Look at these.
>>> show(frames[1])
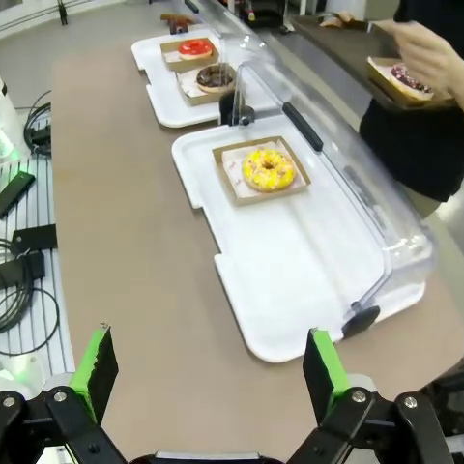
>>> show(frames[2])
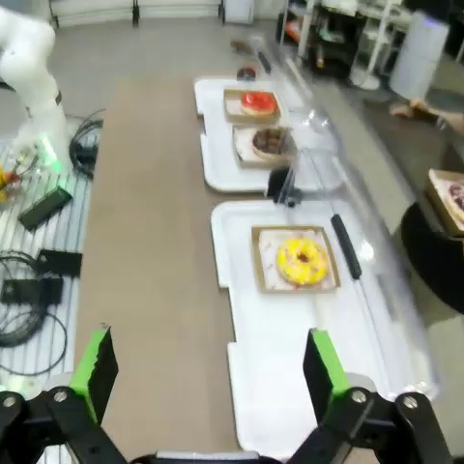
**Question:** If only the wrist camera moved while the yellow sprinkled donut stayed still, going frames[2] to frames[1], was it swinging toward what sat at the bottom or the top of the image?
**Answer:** the bottom

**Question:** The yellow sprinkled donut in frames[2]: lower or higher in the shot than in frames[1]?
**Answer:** lower

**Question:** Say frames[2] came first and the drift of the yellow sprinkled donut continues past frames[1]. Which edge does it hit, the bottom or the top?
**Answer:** the top

